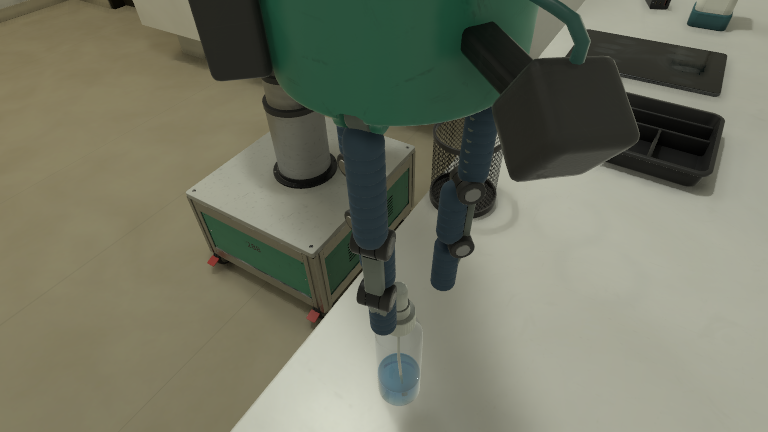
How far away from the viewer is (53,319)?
4.615ft

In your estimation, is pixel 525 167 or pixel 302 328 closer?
pixel 525 167

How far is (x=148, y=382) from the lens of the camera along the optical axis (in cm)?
124.9

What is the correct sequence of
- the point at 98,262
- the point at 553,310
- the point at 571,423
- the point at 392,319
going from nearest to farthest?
the point at 392,319, the point at 571,423, the point at 553,310, the point at 98,262

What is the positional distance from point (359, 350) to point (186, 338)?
1112mm

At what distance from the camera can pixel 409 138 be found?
2.061 m

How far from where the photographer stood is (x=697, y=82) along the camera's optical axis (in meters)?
0.741

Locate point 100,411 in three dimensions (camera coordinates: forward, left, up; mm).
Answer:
(1194, 748, -516)

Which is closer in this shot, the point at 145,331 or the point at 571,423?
the point at 571,423

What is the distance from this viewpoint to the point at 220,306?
1424 millimetres

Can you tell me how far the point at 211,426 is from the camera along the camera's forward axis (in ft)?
3.800

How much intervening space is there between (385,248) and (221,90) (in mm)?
2497

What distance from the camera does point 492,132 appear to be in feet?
0.683

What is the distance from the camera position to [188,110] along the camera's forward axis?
229.4cm

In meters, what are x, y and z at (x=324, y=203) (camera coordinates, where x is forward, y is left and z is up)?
(1.282, 0.168, 0.035)

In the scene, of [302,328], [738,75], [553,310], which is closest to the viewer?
[553,310]

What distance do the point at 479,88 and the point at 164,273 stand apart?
63.00 inches

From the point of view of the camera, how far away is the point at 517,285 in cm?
46.6

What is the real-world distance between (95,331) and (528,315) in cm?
140.0

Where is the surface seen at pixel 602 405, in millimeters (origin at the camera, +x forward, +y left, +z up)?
(375, -181, -157)

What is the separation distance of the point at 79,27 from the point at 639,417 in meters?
3.905

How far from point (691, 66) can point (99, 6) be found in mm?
4008

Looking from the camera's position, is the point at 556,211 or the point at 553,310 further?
the point at 556,211
